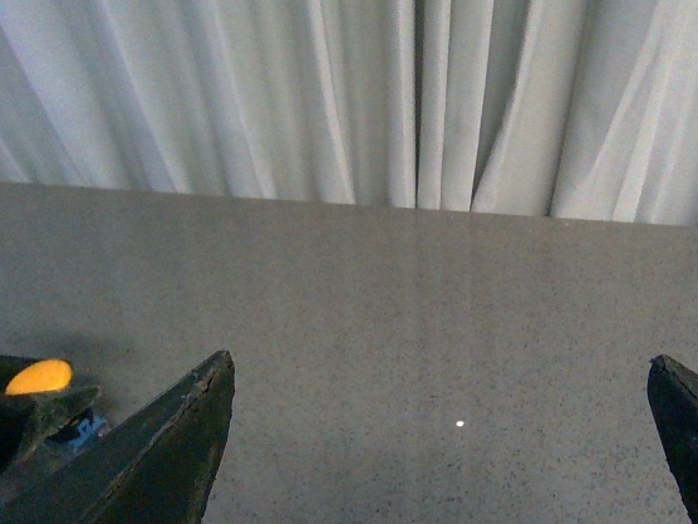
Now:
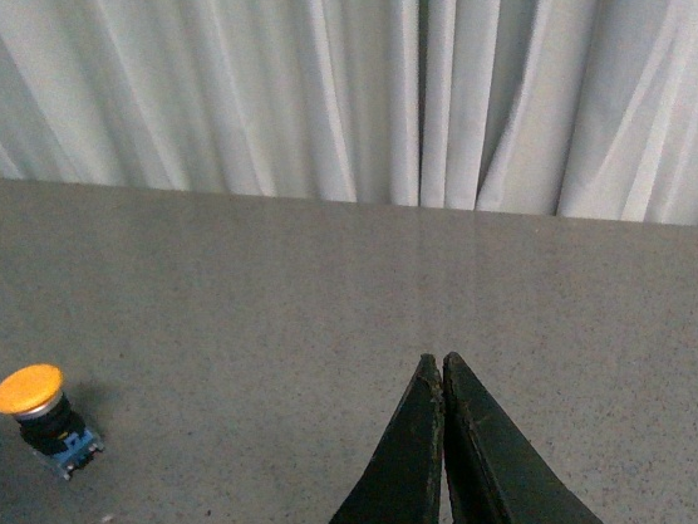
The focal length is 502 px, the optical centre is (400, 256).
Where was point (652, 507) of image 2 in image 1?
[637, 489]
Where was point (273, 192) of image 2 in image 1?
[273, 195]
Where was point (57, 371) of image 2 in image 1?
[67, 366]
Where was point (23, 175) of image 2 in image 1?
[28, 178]
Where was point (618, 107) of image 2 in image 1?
[607, 110]
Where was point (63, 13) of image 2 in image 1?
[69, 20]
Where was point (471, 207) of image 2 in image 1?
[466, 209]
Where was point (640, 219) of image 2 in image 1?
[631, 219]
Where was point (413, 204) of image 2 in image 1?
[410, 206]
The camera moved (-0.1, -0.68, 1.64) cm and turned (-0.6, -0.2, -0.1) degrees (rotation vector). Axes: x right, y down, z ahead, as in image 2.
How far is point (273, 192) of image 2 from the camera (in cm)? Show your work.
Same point in image 1: (273, 195)
Lens distortion: small
With the camera's turn undone = (273, 195) rotated by (0.6, 0.2, 0.1) degrees = (275, 189)
Disparity in y = 189 - 192 = -3 px, too small to triangulate
Estimated depth ~ 71.3 cm
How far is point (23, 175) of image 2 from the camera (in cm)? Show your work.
Same point in image 1: (28, 178)
Lens distortion: small
With the camera's turn undone = (28, 178) rotated by (0.6, 0.2, 0.1) degrees = (30, 172)
Disparity in x = 30 - 23 = 7 px, too small to triangulate
Estimated depth ~ 77.8 cm
